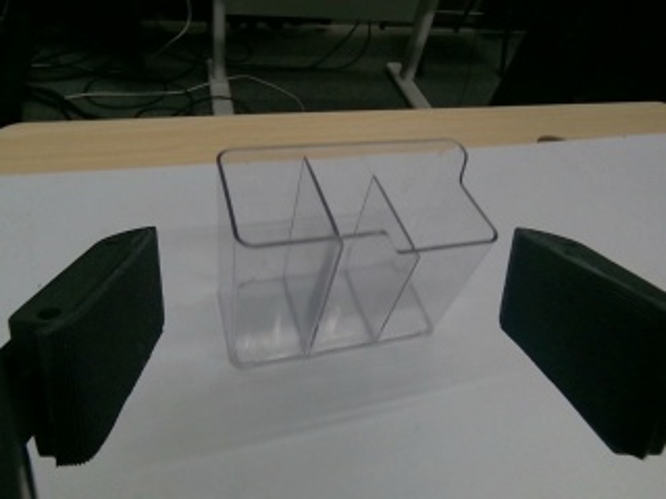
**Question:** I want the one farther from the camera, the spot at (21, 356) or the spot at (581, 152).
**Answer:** The spot at (581, 152)

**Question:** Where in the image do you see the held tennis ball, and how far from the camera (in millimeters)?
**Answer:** Not visible

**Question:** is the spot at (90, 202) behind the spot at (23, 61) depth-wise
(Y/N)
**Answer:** N

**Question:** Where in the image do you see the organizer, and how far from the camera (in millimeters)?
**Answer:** (350, 260), 194 mm

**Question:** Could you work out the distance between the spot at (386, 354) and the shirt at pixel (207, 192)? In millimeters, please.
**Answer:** Shirt not found

